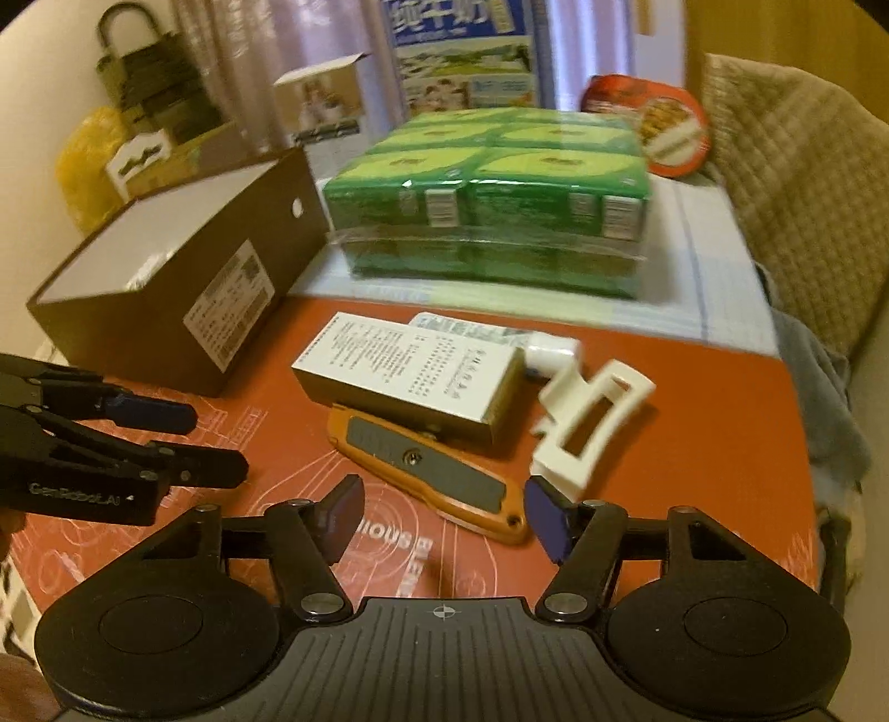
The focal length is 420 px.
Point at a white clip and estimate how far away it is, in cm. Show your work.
Pixel: (569, 397)
Endpoints: (540, 392), (610, 439)
Span in the image = √((610 - 540)² + (439 - 392)²) = 84 px
Real span ≈ 4.5 cm
Distance = focal length × real span / span in the image = 420 × 4.5 / 84 = 22.5 cm
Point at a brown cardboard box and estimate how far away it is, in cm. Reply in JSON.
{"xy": [165, 296], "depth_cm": 24.5}
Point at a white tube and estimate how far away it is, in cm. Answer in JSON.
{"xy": [548, 354], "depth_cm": 25.2}
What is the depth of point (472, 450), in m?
0.241
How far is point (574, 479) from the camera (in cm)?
19.5
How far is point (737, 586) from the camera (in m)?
0.052
